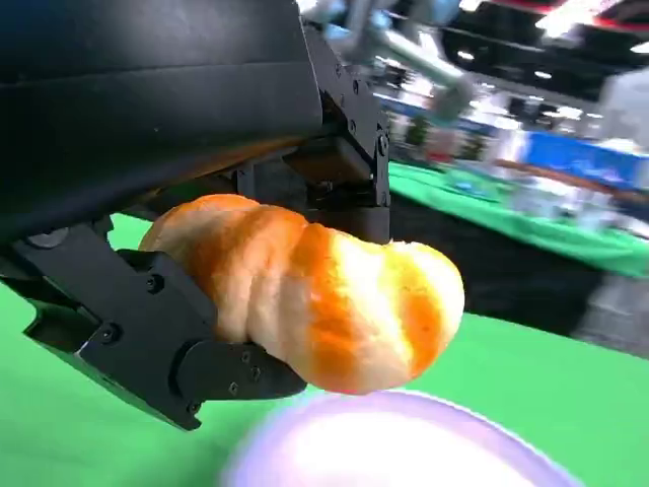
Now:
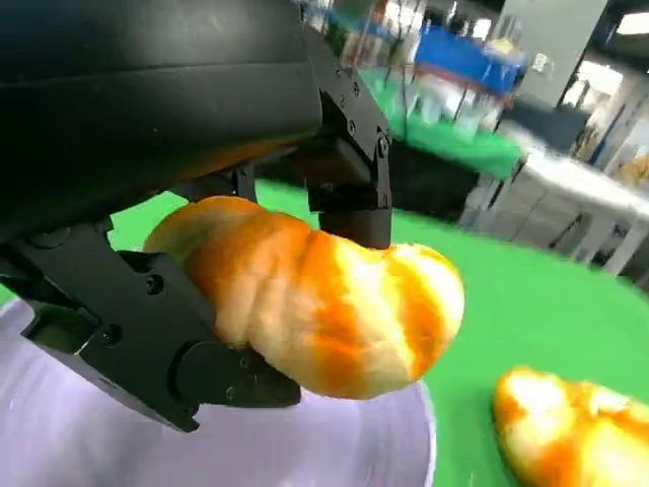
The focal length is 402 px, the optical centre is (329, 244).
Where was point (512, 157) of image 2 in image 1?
[644, 255]
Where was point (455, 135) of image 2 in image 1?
[574, 231]
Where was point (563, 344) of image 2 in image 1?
out of view
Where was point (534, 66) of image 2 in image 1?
out of view
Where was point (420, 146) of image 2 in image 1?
[535, 245]
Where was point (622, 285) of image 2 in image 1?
out of view
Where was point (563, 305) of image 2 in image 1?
out of view
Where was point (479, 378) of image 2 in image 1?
out of view
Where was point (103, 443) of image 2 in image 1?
out of view
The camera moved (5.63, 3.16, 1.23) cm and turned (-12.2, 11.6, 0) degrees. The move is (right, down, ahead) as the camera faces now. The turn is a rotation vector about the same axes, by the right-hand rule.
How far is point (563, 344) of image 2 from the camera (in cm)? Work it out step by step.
Same point in image 1: out of view, so can't triangulate
Depth ≈ 34.6 cm
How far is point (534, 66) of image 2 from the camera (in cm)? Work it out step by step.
Same point in image 1: out of view, so can't triangulate
Depth ≈ 116.1 cm
